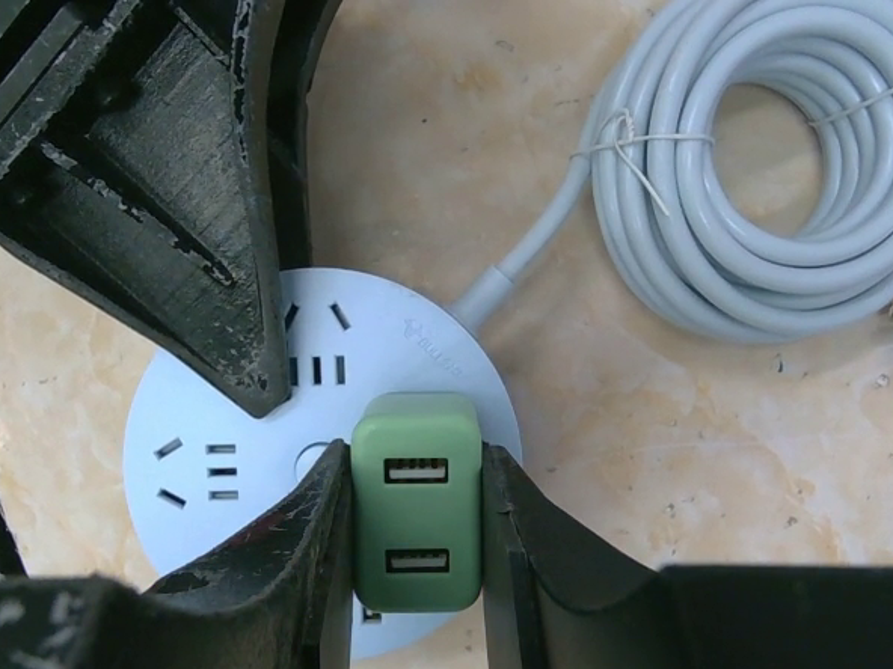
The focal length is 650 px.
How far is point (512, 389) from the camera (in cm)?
22.2
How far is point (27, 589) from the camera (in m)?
0.033
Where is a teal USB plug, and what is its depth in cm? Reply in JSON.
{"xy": [415, 437], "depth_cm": 12.4}
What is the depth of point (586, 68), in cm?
21.6
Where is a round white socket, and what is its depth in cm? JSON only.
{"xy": [216, 463], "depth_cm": 17.1}
